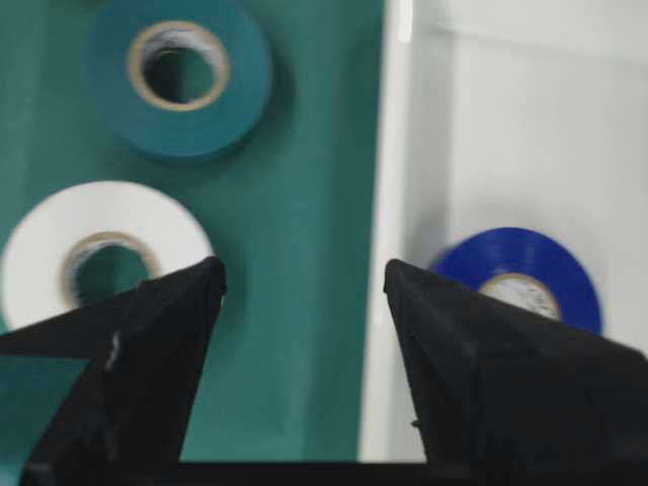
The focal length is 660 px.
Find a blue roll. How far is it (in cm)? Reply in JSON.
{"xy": [134, 32], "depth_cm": 25.7}
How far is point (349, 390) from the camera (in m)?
0.272
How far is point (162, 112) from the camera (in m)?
0.254
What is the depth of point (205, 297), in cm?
13.5
